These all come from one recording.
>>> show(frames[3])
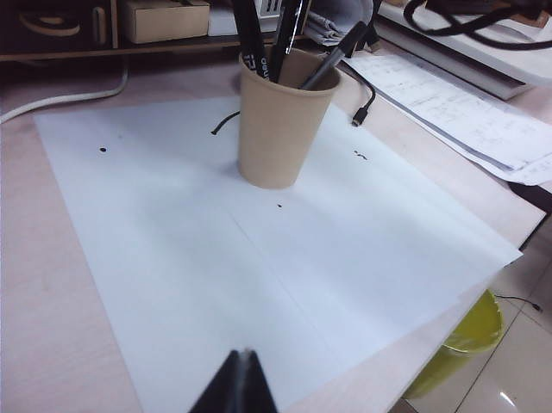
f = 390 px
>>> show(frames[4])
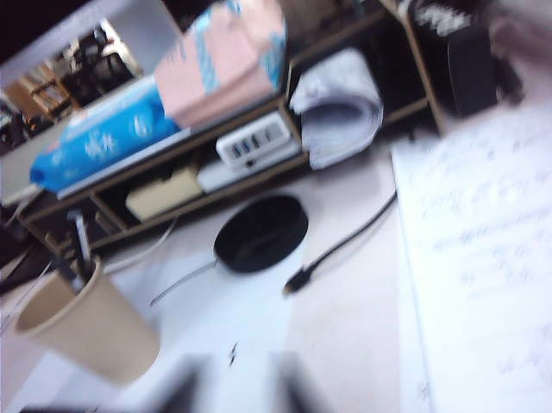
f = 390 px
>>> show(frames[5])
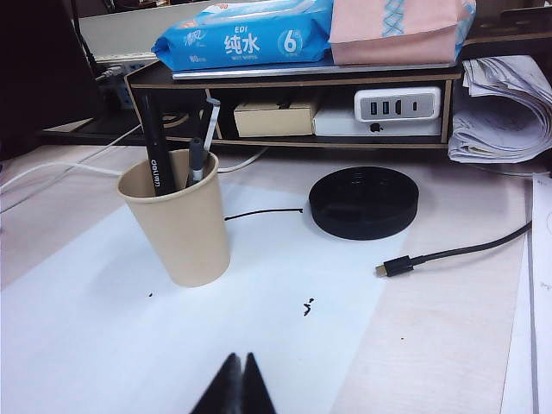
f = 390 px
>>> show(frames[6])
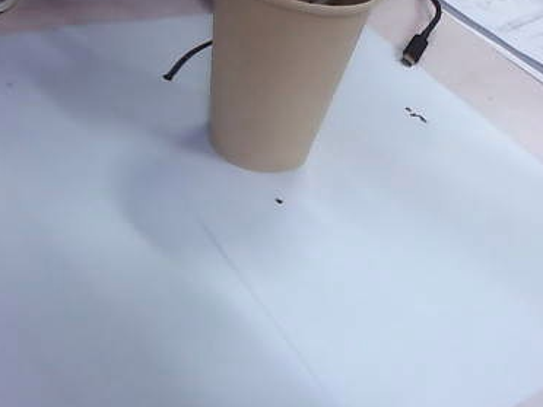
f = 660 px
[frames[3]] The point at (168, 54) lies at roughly 46.9 centimeters from the camera.
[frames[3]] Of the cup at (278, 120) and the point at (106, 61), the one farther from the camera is the point at (106, 61).
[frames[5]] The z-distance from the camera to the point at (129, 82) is 46.0 centimeters.
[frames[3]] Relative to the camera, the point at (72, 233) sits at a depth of 24.4 centimeters.
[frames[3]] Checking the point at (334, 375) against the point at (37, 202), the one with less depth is the point at (334, 375).
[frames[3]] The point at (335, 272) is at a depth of 26.8 centimeters.
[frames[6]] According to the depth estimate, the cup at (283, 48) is 26.8 centimeters from the camera.
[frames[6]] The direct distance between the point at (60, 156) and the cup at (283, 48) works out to 11.2 centimeters.
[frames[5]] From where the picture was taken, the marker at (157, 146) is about 29.9 centimeters away.
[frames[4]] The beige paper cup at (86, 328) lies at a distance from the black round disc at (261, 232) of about 18.0 centimeters.
